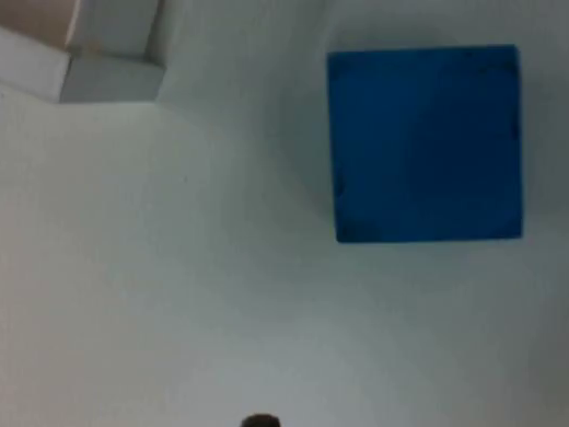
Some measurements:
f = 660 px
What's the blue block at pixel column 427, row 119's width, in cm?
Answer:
4.9 cm
